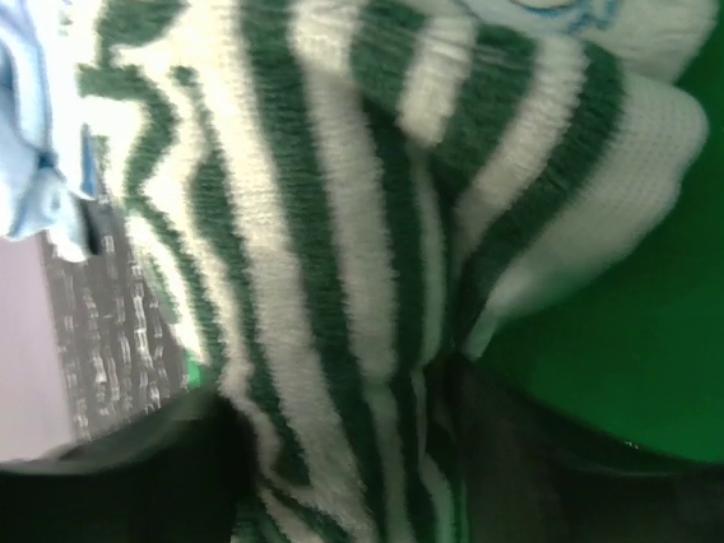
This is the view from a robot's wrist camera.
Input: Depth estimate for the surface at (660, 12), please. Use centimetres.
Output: Approximately 9.7 cm
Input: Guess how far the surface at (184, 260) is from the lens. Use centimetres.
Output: Approximately 8.8 cm
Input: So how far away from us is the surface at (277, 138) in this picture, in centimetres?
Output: Approximately 7.8 cm
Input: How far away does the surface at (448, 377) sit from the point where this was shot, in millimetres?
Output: Approximately 123 mm
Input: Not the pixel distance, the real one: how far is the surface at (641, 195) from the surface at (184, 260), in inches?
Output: Approximately 3.1 in
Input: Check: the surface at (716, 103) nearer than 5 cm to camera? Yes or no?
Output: No
